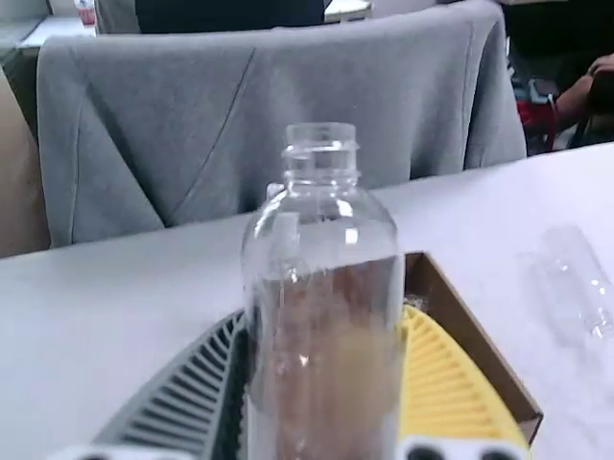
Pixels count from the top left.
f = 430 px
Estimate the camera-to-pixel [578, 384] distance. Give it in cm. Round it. It's about 31cm away.
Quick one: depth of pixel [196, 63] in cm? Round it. Depth: 40cm.
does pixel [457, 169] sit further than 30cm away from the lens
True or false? true
